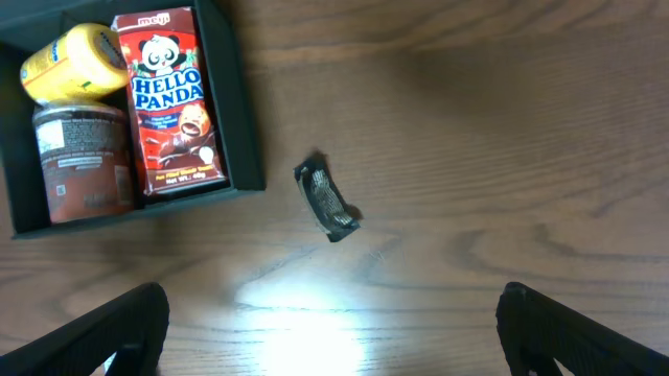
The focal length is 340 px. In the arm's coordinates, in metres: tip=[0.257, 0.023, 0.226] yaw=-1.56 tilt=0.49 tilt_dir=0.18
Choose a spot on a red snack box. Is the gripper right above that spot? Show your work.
Red snack box: pixel (172, 125)
Where the gripper would land: (354, 235)
Offset right in the picture ≈ -0.135 m
Offset up in the picture ≈ 0.089 m
Picture right, in the arm's axes = (cos(yaw), sin(yaw)) = (cos(-1.56), sin(-1.56)) = (0.011, -1.000)
Picture up, in the arm's axes = (-sin(yaw), cos(yaw)) = (1.000, 0.011)
Move = offset right × picture right + offset up × picture up = -0.135 × (0.011, -1.000) + 0.089 × (1.000, 0.011) = (0.088, 0.136) m
New position = tip + move = (0.257, 0.023) + (0.088, 0.136) = (0.345, 0.159) m
Distance to move = √(0.088² + 0.136²) = 0.162 m
Lined up (within 0.02 m)? 0.162 ≥ 0.02, so no
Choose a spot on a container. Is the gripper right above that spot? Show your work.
Container: pixel (79, 130)
Where the gripper would land: (354, 235)
Offset right in the picture ≈ -0.236 m
Offset up in the picture ≈ 0.094 m
Picture right, in the arm's axes = (cos(yaw), sin(yaw)) = (cos(-1.56), sin(-1.56)) = (0.011, -1.000)
Picture up, in the arm's axes = (-sin(yaw), cos(yaw)) = (1.000, 0.011)
Move = offset right × picture right + offset up × picture up = -0.236 × (0.011, -1.000) + 0.094 × (1.000, 0.011) = (0.091, 0.237) m
New position = tip + move = (0.257, 0.023) + (0.091, 0.237) = (0.348, 0.260) m
Distance to move = √(0.091² + 0.237²) = 0.254 m
Lined up (within 0.02 m)? 0.254 ≥ 0.02, so no
